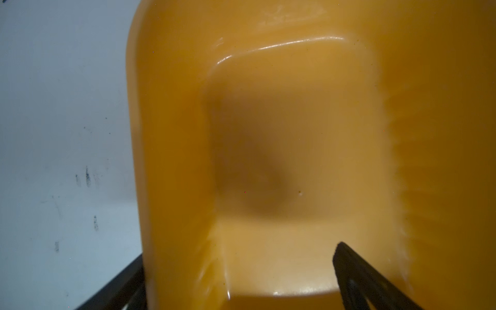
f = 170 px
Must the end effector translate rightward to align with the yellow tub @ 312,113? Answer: yes
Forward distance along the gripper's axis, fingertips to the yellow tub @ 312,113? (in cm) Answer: 7.0
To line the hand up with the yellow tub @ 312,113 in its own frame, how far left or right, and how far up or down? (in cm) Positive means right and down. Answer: [5.2, -5.2]
